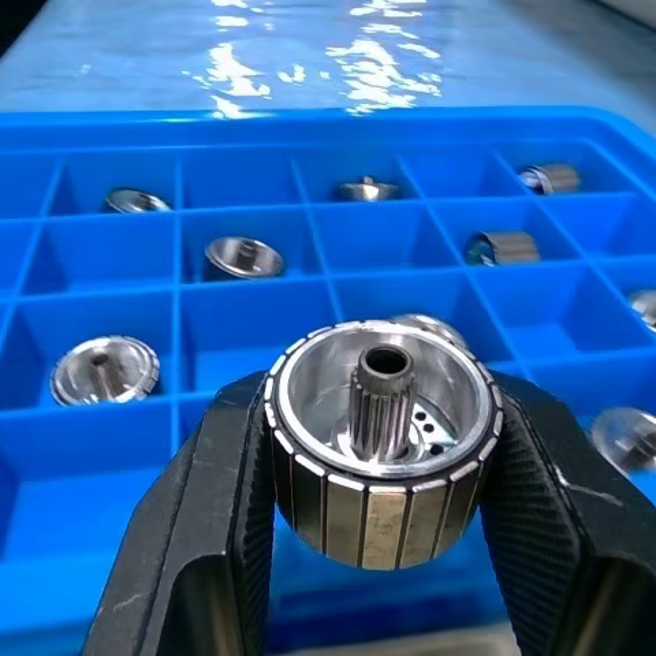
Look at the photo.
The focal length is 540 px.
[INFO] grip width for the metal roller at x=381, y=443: 3cm
